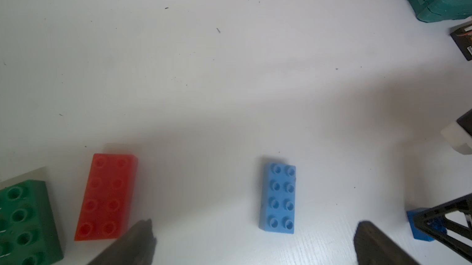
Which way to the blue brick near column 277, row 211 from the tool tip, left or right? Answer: right
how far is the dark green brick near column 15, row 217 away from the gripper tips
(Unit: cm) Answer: 18.9
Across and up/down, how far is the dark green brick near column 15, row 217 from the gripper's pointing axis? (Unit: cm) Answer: 17.8 to the left, then 4.6 down
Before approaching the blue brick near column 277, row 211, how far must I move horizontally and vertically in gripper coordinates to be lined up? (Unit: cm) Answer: 2.3 to the right, then 8.9 down
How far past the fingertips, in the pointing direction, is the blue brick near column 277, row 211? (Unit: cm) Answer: 8.3
